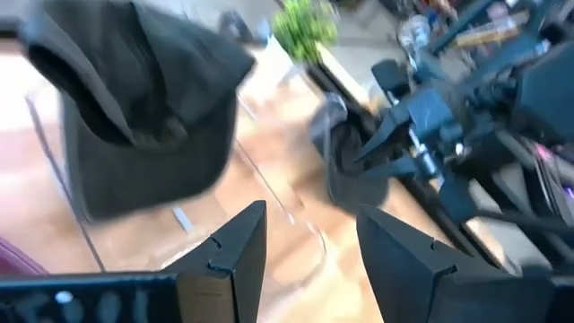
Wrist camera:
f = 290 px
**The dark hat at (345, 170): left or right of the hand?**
Right.

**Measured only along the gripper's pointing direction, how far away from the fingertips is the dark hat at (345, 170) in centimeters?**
40.4 cm.

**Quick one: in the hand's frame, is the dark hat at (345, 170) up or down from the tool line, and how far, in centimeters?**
Down 13.9 cm.

